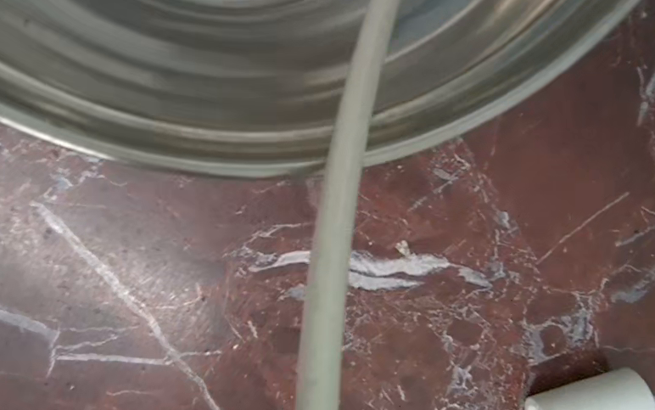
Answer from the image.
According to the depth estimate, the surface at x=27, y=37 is 14.2 cm from the camera.
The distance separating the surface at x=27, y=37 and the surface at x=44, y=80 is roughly 1.9 cm.
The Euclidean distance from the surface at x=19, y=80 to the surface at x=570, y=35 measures 13.3 cm.
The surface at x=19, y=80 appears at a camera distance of 12.7 cm.
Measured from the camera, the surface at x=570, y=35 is 14.8 cm away.
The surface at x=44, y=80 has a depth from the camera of 13.1 cm.
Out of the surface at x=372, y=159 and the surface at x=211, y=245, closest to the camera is the surface at x=372, y=159.
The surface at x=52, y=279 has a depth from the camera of 25.2 cm.
